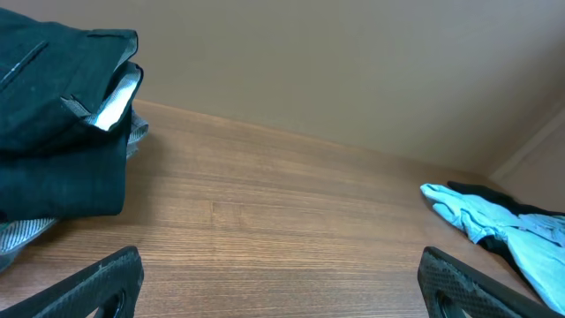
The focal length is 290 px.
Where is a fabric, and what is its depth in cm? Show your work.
Pixel: (495, 197)
Edges: (448, 182), (544, 215)
Size in the image = √((544 − 448)² + (215 − 182)²) = 102 px
Real size ≈ 28.2 cm
Depth = focal length × real size ÷ size in the image = 290 × 28.2 ÷ 102 = 80.2 cm
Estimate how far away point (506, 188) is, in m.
0.92
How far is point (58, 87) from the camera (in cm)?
28.8
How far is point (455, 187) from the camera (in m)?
0.74
